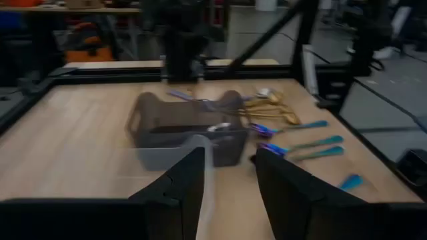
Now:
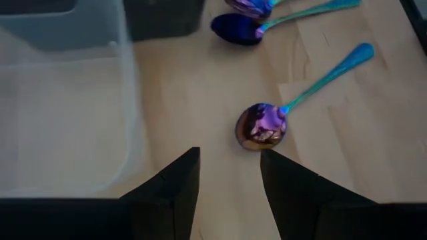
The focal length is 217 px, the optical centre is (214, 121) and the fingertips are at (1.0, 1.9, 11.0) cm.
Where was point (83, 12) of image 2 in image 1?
[186, 148]
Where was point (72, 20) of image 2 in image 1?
[177, 152]
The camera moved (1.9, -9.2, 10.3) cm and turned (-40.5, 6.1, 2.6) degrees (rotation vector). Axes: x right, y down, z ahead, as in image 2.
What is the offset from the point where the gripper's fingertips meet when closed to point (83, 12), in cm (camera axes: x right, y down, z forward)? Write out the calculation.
Same point in image 1: (186, 148)
Lens distortion: small
With the camera's turn undone = (186, 148) rotated by (40.5, -6.1, -2.6) degrees = (151, -21)
Parallax in x = 151 − 83 = 68 px
Pixels from centre = 151 − 214 = -63 px
Depth = (focal length × move right − pixels from centre × move ahead) / parallax = (217 × 1.9 − (-63) × 10.3) / 68 = (412.3 − (-648.9)) / 68 = 1061.2 / 68 = 15.6 cm
Right of the camera ≈ -9.6 cm
Down from the camera ≈ -8.0 cm
From the fingertips = (right, down, depth) − fingertips = (-9.6, -8.0, 15.6) − (1.0, 1.9, 11.0) = (-10.6, -9.9, 4.6) cm
Would the fingertips close on that exact spot? no
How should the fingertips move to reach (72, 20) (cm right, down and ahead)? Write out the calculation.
Same point in image 1: (177, 152)
Lens distortion: small
With the camera's turn undone = (177, 152) rotated by (40.5, -6.1, -2.6) degrees = (141, -15)
Parallax in x = 141 − 72 = 69 px
Pixels from centre = 141 − 214 = -73 px
Depth = (focal length × move right − pixels from centre × move ahead) / parallax = (217 × 1.9 − (-73) × 10.3) / 69 = (412.3 − (-751.9)) / 69 = 1164.2 / 69 = 16.9 cm
Right of the camera ≈ -11.3 cm
Down from the camera ≈ -8.0 cm
From the fingertips = (right, down, depth) − fingertips = (-11.3, -8.0, 16.9) − (1.0, 1.9, 11.0) = (-12.3, -9.9, 5.9) cm
Would the fingertips close on that exact spot? no
